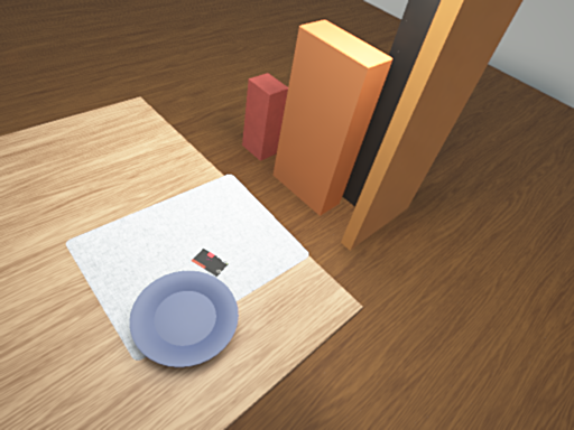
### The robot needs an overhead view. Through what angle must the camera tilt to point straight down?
43°

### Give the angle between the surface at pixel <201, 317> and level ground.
0°

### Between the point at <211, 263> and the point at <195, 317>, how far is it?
158 mm

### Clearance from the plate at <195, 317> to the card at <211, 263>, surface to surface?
20 mm

